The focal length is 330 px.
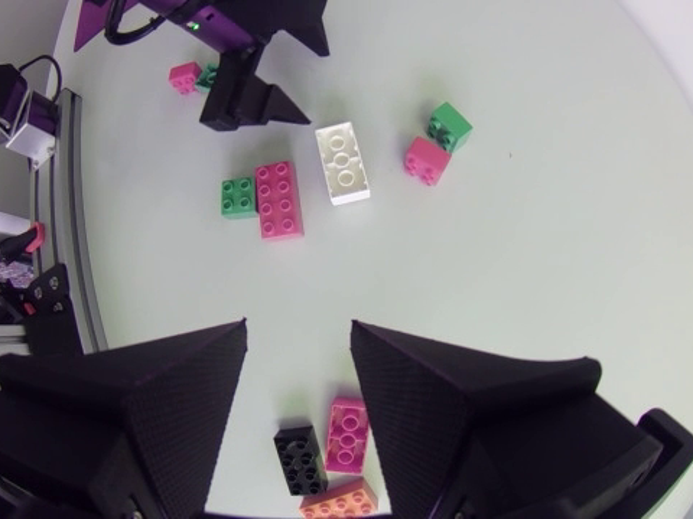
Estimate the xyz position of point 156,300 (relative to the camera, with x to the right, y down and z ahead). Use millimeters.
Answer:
(-183, 43, 281)

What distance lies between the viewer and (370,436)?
24.9cm

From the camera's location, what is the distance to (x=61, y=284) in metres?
0.246

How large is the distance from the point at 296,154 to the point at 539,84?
0.875ft

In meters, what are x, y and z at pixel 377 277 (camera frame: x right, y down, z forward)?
(0.025, 0.015, 0.264)

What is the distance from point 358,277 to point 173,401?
0.204 m

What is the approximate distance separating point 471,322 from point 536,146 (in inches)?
6.84

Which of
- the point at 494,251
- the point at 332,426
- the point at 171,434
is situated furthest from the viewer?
the point at 494,251

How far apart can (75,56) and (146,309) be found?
49.8cm

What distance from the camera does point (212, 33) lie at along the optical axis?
0.164 meters

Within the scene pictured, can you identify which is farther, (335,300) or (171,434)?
(335,300)

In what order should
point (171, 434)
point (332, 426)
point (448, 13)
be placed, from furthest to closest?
point (448, 13), point (332, 426), point (171, 434)

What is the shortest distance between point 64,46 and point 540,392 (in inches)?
31.35

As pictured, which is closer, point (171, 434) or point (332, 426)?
point (171, 434)

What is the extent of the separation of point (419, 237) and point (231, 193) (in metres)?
0.161

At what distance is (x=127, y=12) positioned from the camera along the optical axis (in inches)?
13.46

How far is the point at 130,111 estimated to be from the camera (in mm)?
309

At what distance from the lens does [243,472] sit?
256 millimetres

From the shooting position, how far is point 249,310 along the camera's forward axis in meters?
0.271

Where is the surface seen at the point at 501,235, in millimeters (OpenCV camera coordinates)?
(133, -19, 258)

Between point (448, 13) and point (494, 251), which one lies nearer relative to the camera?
point (494, 251)

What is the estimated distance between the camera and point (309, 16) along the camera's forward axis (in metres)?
0.213

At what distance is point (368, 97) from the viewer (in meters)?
0.280
